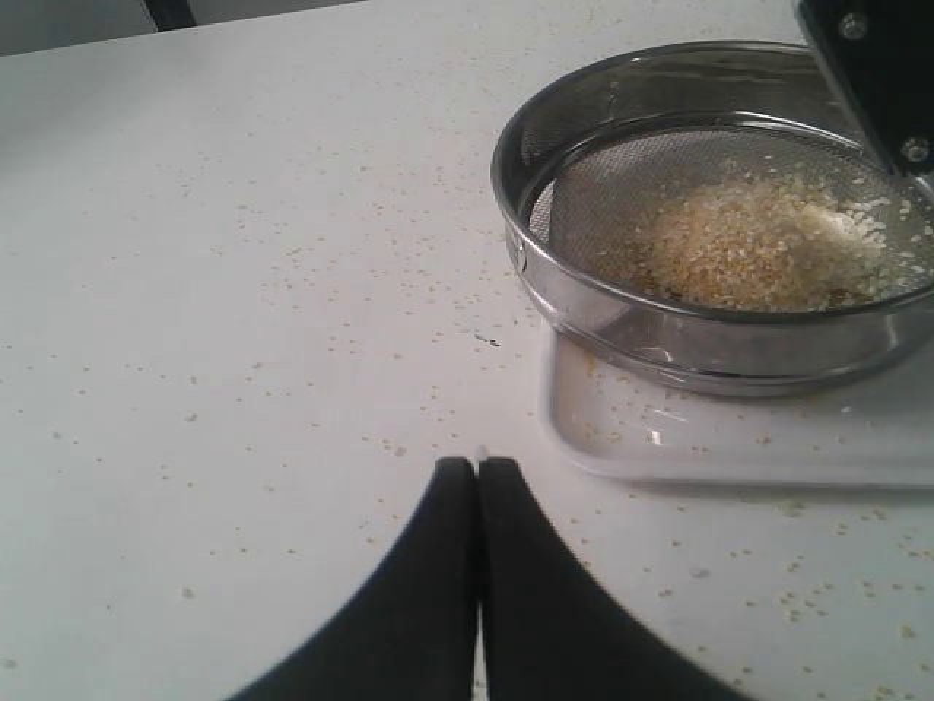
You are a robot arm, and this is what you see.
A crop window starts centred on the image; to move it farther from the sieve, should it slide left or right?
left
If the left and right halves of the photo were swapped, would the sieve end up in the right half?
no
